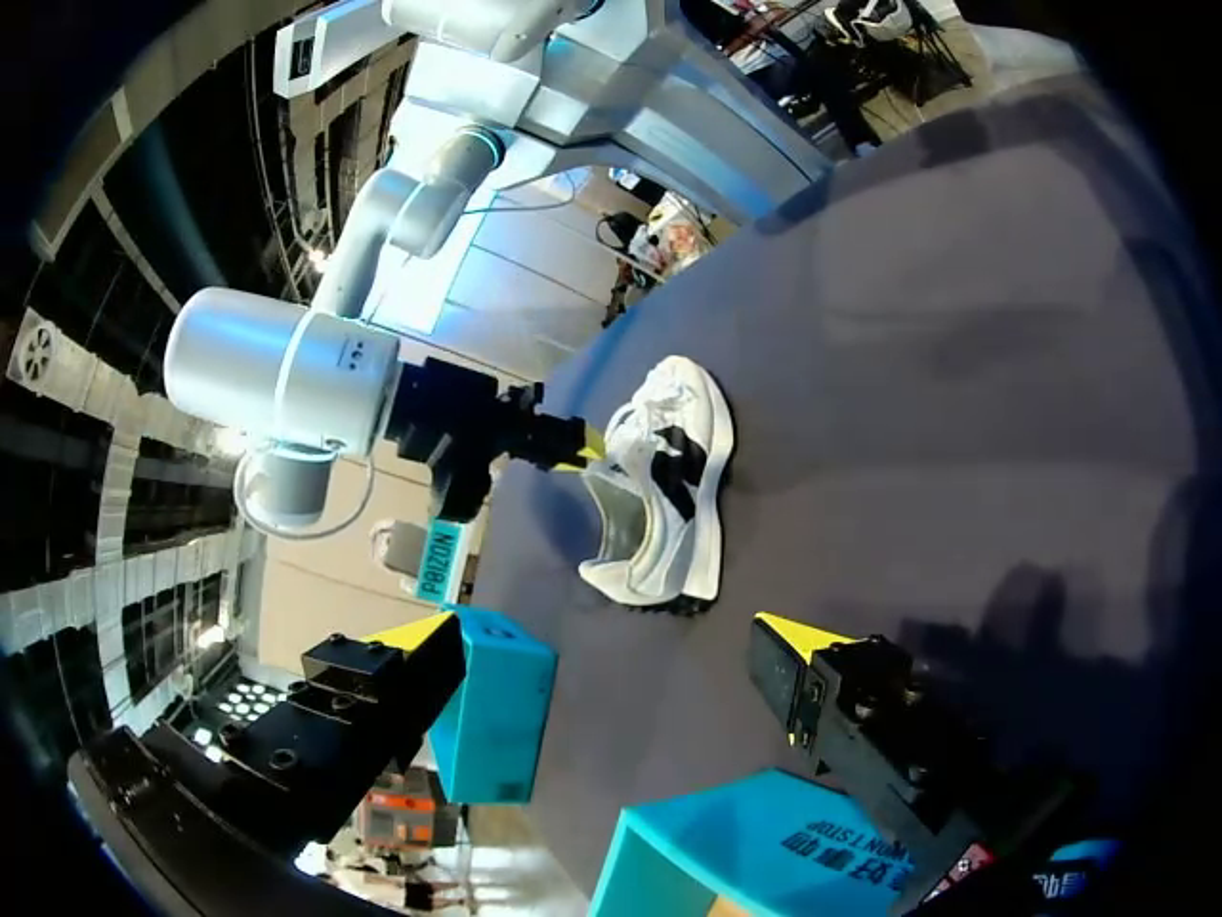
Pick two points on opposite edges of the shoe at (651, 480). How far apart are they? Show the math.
Physical span ≈ 13.3 cm
Edges: (583, 473), (718, 487)
Span in the image = √((718 - 583)² + (487 - 473)²) = 136 px
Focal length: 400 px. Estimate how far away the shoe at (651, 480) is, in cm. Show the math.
Depth = focal length × physical span / span in the image = 400 × 13.3 / 136 = 39.1 cm
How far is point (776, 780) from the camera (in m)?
0.214
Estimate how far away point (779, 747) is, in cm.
24.0
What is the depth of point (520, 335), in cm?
248.7
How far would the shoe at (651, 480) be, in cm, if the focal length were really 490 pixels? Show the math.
Depth = focal length × physical span / span in the image = 490 × 13.3 / 136 = 47.9 cm
